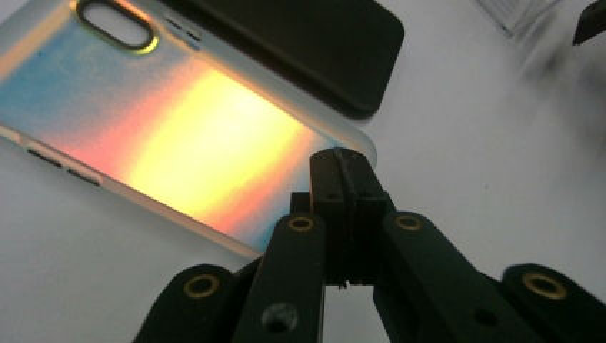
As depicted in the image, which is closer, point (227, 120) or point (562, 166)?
point (227, 120)

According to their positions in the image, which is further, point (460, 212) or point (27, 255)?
point (460, 212)

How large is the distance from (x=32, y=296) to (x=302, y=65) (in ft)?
0.43

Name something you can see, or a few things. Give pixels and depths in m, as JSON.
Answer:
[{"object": "rainbow phone case", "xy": [177, 129], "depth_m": 0.127}]

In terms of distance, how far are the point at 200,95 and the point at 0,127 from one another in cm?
6.8

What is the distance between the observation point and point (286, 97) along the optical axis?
149 mm

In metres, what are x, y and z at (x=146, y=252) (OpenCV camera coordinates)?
(-0.056, 0.029, 0.110)

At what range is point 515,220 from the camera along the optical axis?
18.1 centimetres

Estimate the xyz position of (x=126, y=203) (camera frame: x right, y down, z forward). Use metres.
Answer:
(-0.064, 0.012, 0.112)

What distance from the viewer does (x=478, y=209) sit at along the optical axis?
0.17 m

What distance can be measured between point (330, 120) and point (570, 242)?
17.4cm

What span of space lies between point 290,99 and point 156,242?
0.09 metres

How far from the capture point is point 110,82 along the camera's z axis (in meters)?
0.12

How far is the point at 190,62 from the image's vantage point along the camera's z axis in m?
0.14

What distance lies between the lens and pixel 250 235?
4.91 inches

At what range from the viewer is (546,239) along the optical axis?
0.19 metres

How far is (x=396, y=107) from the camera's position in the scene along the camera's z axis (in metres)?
0.17

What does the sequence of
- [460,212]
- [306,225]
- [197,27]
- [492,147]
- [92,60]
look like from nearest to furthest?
[306,225], [92,60], [197,27], [460,212], [492,147]
